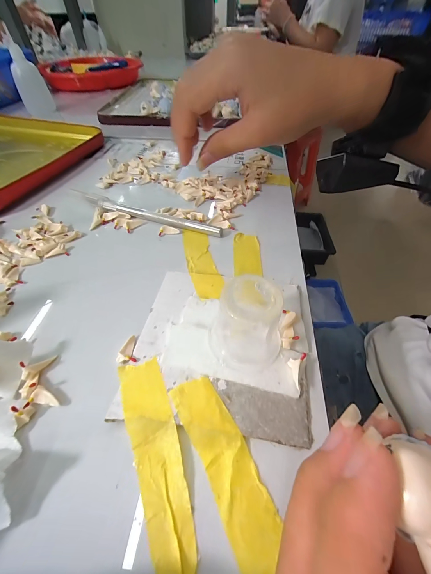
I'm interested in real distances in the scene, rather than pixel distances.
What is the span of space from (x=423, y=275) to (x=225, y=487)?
1.81 metres

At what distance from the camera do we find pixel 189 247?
19.3 centimetres

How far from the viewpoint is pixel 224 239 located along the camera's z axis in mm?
200

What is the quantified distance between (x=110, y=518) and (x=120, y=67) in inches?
26.79

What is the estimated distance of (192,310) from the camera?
5.82 inches

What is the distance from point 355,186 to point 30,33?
4.562 ft

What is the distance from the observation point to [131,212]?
21.6cm

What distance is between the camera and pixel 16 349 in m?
0.12

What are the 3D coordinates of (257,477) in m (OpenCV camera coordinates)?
(0.017, 0.077, 0.100)

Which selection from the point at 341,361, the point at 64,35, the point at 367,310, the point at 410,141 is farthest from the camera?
the point at 367,310

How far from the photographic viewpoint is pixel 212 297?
0.504 feet

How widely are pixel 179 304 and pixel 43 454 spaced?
92mm

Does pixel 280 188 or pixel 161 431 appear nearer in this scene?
pixel 161 431

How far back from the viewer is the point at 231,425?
0.11m

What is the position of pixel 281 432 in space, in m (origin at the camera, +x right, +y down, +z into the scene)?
(0.029, 0.063, 0.108)

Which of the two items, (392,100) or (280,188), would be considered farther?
(280,188)

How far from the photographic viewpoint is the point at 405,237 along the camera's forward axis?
1.44m

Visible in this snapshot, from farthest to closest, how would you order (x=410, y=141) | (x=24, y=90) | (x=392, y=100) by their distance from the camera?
(x=24, y=90), (x=410, y=141), (x=392, y=100)

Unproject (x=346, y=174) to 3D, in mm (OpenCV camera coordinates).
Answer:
(115, -99, 217)

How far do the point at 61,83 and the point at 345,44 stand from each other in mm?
1058

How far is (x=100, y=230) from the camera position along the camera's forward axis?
0.21 m

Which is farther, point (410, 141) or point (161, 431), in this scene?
point (410, 141)

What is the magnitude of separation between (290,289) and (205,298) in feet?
0.18
